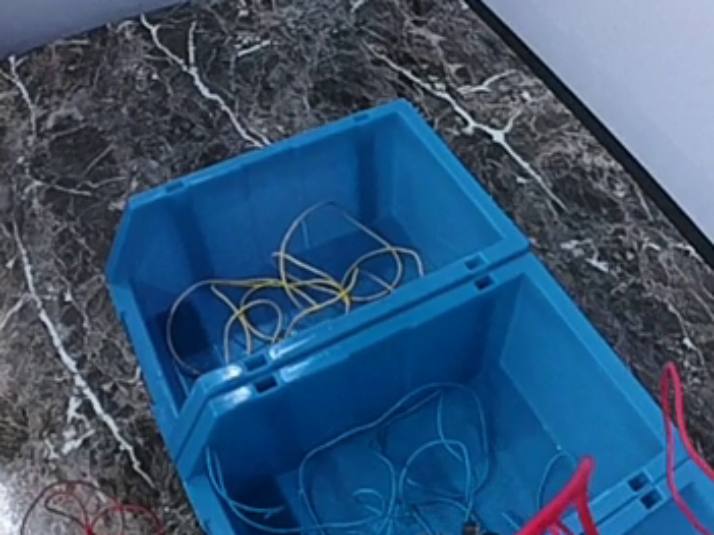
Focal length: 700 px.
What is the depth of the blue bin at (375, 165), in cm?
45.5
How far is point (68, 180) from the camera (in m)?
0.560
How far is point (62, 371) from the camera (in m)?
0.442
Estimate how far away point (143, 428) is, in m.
0.425
